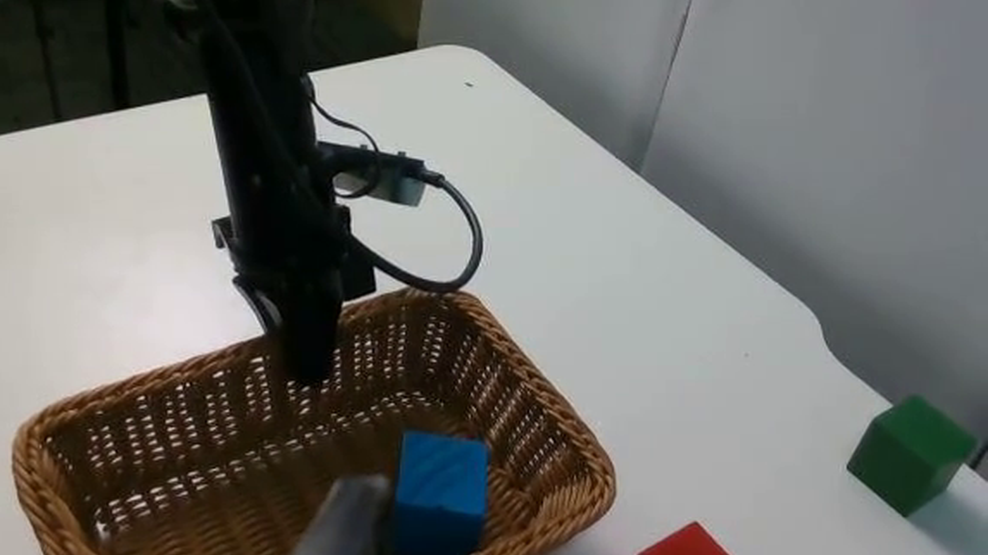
<question>Which direction, right or left, gets the green cube at column 912, row 448 over to the blue cube at column 442, row 469?</question>
<answer>Left</answer>
<question>If the green cube at column 912, row 448 stays put, which way does the basket at column 169, row 483 go to reach it, right or left?</question>
<answer>Right</answer>
<question>Is the green cube at column 912, row 448 too wide for fingers limited to a 10cm opening? Yes or no?</question>
<answer>No</answer>
